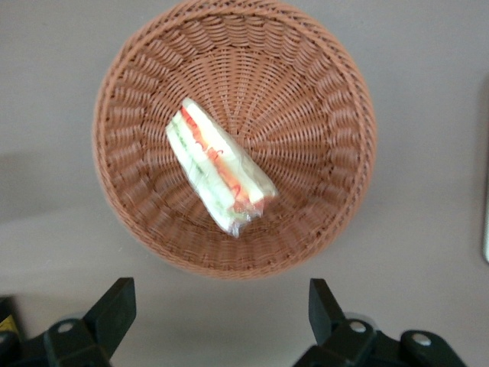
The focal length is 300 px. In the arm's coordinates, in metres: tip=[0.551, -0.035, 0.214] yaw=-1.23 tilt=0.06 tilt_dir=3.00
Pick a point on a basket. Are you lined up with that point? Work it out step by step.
Basket: pixel (270, 74)
Where the gripper would land: (234, 225)
Error right in the picture ~ 0.037 m
Error up in the picture ~ 0.137 m
Picture right, in the arm's axes = (cos(yaw), sin(yaw)) = (cos(-1.23), sin(-1.23)) = (0.334, -0.942)
Picture up, in the arm's axes = (-sin(yaw), cos(yaw)) = (0.942, 0.334)
Move = error right * picture right + error up * picture up = 0.037 * (0.334, -0.942) + 0.137 * (0.942, 0.334) = (0.141, 0.011) m
Goal = tip + move = (0.551, -0.035) + (0.141, 0.011) = (0.692, -0.024) m
Length of the move = sqrt(0.141**2 + 0.011**2) = 0.141 m
Lined up (within 0.02 m)? 0.141 >= 0.02, so no
